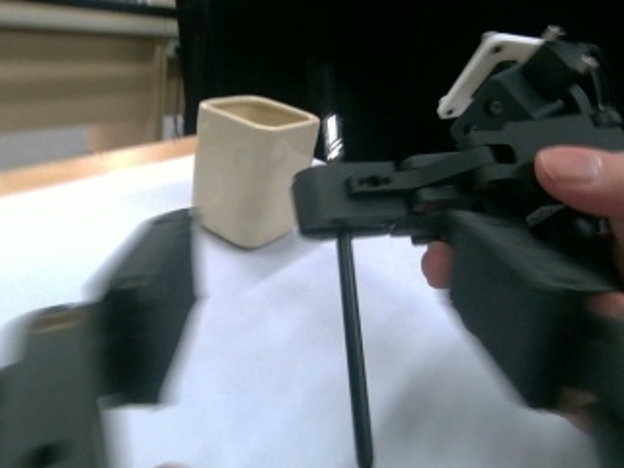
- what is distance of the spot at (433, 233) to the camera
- 177 millimeters, roughly.
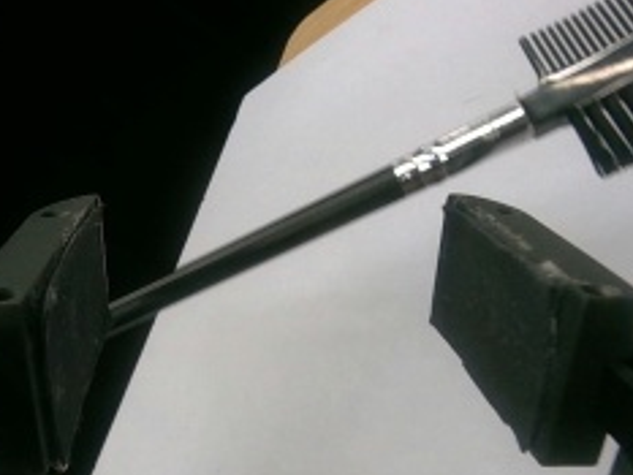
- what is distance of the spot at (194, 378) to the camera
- 395 millimeters, roughly.
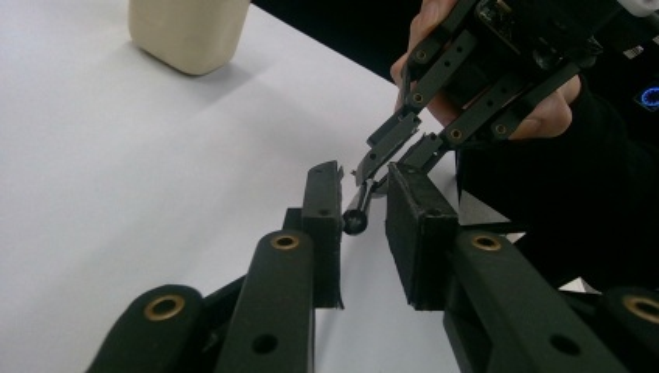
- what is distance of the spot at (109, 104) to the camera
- 248 millimeters, roughly.
